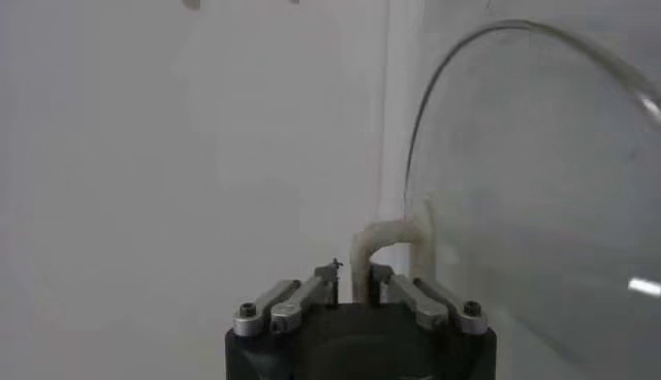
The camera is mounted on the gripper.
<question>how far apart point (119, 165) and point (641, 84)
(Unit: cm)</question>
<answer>roughly 55.6 cm</answer>
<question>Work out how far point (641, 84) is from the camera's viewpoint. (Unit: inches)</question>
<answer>roughly 4.9 in</answer>
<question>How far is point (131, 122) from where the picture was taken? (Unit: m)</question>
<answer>roughly 0.482 m</answer>
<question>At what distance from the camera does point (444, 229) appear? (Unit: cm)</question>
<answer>roughly 29.0 cm</answer>
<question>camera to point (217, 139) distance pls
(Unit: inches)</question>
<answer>roughly 19.6 in</answer>
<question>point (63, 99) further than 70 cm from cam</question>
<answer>no</answer>
